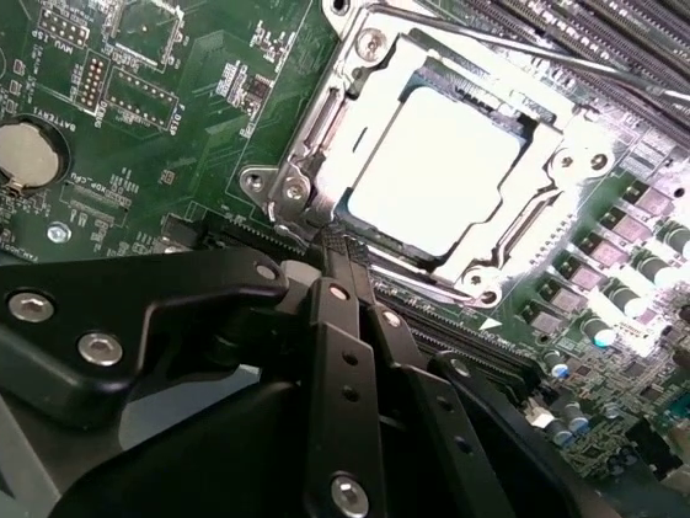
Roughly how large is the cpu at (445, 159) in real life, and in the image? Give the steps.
True size ≈ 4.4 cm
Edges: (398, 239), (475, 111)
Size in pixels = √((475 - 398)² + (239 - 111)²) = 149 px
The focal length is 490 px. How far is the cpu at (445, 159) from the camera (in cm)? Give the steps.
Distance = focal length × true size / size in pixels = 490 × 4.4 / 149 = 14.5 cm
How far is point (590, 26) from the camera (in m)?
0.132
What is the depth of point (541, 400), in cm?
18.5
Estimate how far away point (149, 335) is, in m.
0.084
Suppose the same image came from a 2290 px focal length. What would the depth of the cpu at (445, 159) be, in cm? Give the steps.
Distance = focal length × true size / size in pixels = 2290 × 4.4 / 149 = 67.6 cm
